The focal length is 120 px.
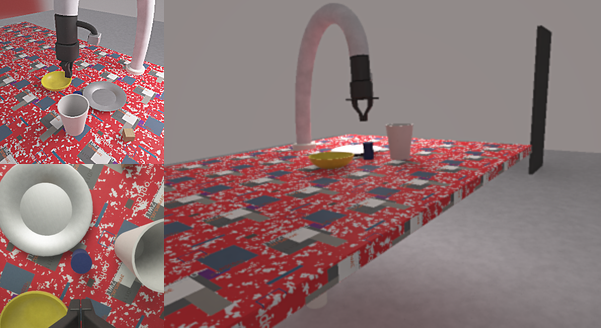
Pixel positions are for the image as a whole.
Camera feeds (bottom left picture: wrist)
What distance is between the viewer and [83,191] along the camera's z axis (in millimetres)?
215

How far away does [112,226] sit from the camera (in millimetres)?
238

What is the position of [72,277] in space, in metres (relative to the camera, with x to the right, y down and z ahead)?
(-0.019, 0.064, 0.244)

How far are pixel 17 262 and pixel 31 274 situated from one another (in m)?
0.04

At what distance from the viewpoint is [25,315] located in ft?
0.80

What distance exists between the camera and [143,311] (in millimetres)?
258

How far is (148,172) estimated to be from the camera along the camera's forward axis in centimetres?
23.1

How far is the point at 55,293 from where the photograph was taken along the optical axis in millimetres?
246

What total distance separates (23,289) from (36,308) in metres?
0.05

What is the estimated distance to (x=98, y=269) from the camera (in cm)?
24.5

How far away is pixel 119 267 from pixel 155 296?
98 mm

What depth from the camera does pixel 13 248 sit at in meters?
0.23

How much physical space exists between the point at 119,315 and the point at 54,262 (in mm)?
173

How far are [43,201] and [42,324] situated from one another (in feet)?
0.79

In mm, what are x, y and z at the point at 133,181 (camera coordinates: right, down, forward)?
(97, -120, 232)

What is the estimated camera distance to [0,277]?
23.7cm

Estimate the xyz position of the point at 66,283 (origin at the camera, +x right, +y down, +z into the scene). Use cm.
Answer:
(-3.0, 7.4, 24.5)
